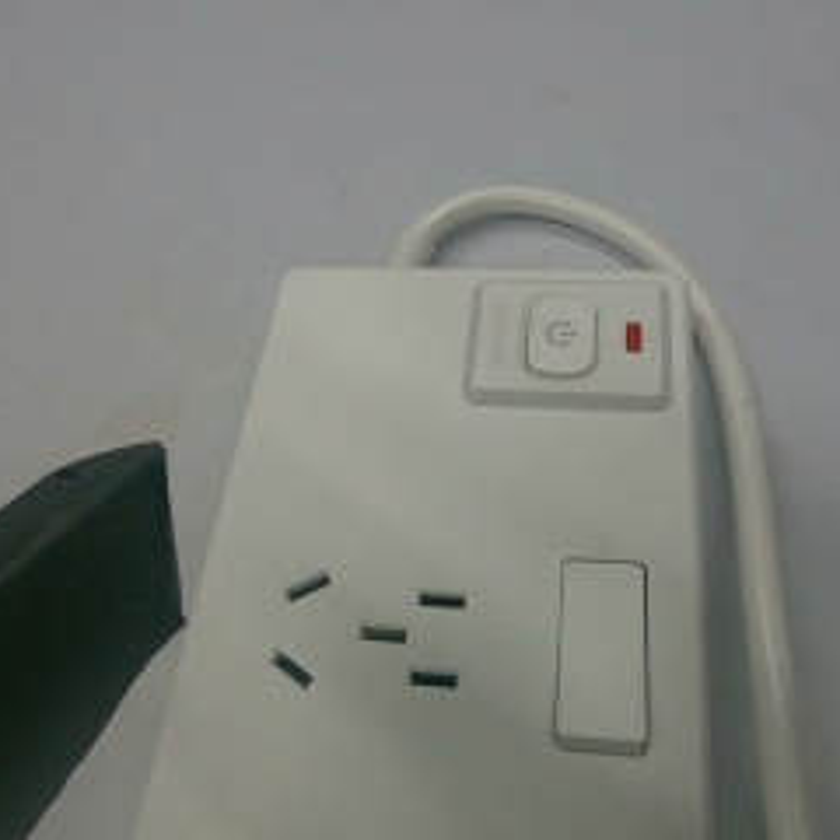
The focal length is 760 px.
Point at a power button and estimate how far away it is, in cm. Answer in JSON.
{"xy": [561, 334], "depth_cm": 14.4}
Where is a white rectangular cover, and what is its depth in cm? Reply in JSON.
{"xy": [603, 652], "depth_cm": 11.8}
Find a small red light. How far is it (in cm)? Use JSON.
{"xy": [635, 337], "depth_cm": 14.3}
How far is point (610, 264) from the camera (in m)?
0.184
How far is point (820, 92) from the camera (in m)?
0.205
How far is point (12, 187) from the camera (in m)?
0.221
